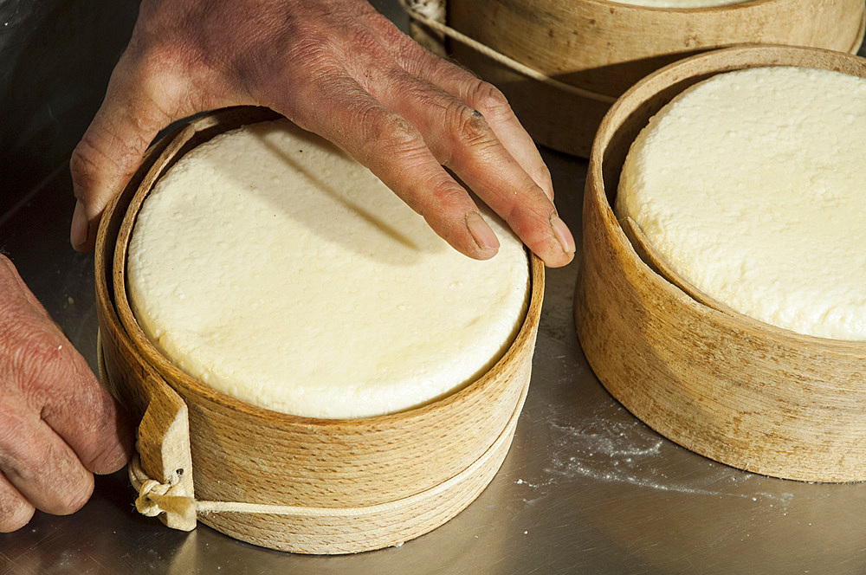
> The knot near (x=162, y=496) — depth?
Around 23.4 in.
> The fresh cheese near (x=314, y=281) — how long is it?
Around 6.9 in.
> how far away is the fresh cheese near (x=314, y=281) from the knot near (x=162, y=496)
Around 4.5 in.
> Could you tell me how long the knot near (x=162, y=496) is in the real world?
Around 1.4 in.
